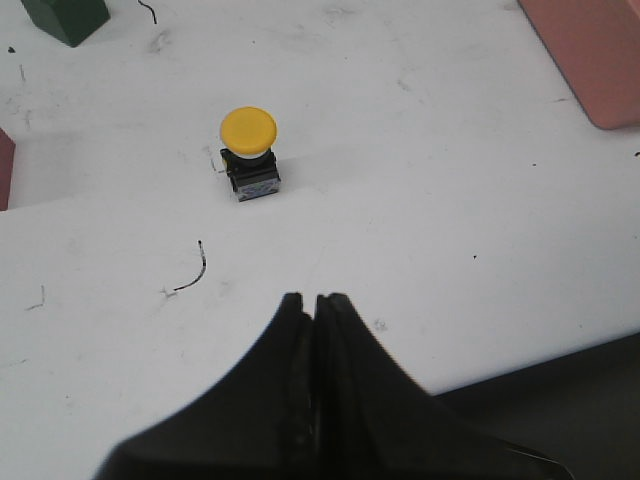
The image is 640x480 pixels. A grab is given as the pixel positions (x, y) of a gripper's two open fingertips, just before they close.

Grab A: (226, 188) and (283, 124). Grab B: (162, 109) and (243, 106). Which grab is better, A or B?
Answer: A

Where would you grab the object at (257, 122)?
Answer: [[209, 156], [292, 149]]

